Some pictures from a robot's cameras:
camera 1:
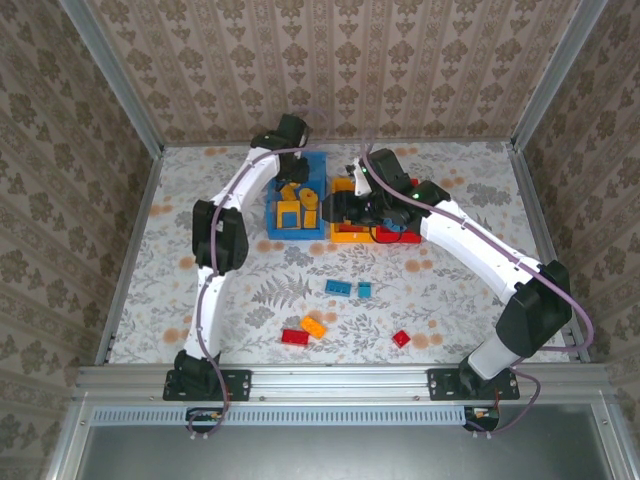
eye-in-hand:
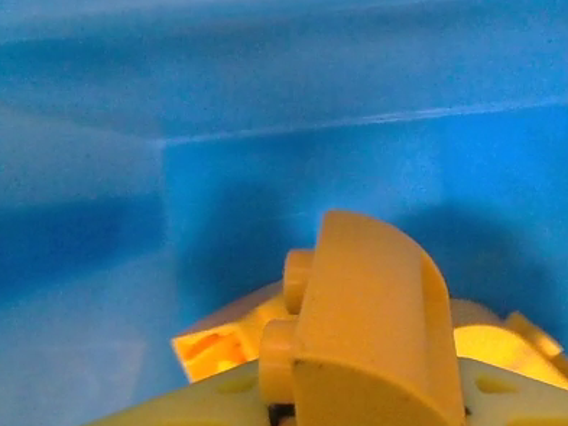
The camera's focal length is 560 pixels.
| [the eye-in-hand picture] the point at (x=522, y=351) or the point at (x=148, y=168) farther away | point at (x=148, y=168) |
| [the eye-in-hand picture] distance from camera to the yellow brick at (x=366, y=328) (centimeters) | 6.4 |
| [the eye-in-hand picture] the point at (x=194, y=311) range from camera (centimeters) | 17.4 |
